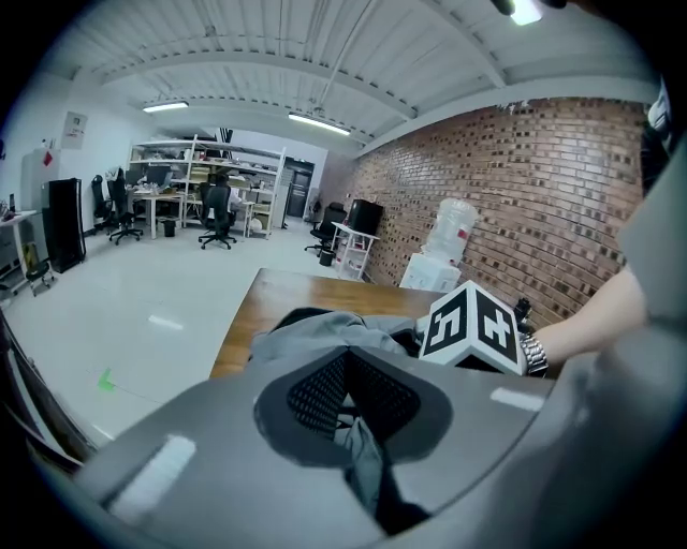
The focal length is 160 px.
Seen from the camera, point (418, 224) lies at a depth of 215.4 cm.
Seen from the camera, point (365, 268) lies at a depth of 321.4 cm.
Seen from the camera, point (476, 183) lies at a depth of 138.3 cm.
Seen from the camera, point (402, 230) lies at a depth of 244.0 cm.
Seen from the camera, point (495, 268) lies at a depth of 117.8 cm.
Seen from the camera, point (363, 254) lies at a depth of 317.3 cm.
